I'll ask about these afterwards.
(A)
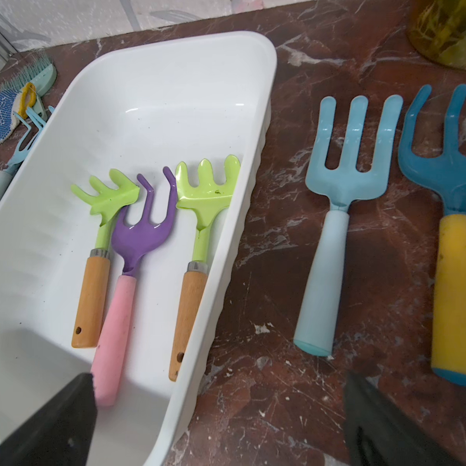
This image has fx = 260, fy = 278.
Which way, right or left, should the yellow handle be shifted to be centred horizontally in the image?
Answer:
left
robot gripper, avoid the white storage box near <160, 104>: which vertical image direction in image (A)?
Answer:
down
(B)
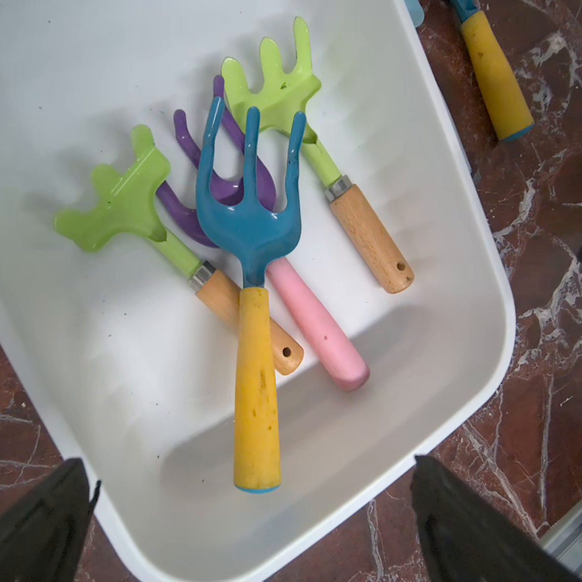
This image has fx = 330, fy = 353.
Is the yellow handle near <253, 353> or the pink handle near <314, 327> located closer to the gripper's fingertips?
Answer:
yellow handle
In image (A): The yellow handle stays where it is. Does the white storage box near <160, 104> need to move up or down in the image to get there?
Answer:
down
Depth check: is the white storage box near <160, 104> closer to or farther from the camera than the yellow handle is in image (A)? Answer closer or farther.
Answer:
farther
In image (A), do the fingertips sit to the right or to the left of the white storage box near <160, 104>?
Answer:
right
